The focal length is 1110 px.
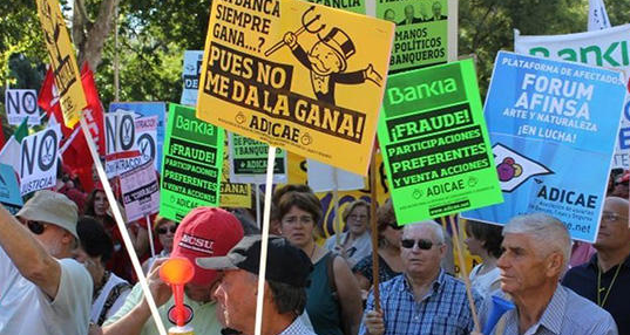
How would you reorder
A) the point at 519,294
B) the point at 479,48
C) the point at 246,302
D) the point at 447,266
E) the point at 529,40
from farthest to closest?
the point at 479,48
the point at 529,40
the point at 447,266
the point at 519,294
the point at 246,302

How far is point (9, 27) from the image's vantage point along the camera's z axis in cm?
2245

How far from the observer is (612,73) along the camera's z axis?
20.9 feet

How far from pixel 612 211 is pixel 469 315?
99 centimetres

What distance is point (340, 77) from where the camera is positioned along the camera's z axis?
4.05 meters

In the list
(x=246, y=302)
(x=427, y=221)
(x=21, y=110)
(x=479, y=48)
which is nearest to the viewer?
(x=246, y=302)

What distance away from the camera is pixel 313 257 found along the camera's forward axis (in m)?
6.38

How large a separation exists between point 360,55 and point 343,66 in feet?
0.25

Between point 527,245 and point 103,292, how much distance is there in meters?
2.36

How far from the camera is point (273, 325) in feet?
11.9

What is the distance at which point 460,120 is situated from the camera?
520 centimetres

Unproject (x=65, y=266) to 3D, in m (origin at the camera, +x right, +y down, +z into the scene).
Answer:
(-0.99, 0.40, 4.48)

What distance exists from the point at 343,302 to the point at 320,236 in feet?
8.74

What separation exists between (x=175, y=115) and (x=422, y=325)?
2.92m

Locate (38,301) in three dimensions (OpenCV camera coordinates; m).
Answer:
(-1.10, 0.53, 4.46)

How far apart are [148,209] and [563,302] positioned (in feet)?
16.8

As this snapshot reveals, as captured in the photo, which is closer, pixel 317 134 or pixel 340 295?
pixel 317 134

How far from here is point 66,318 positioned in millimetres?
4515

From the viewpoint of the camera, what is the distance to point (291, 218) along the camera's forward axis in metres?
6.77

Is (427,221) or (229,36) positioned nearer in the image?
(229,36)

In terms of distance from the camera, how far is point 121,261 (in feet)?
28.8

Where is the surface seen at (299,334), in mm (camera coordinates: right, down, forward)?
(-50, 545, 3632)
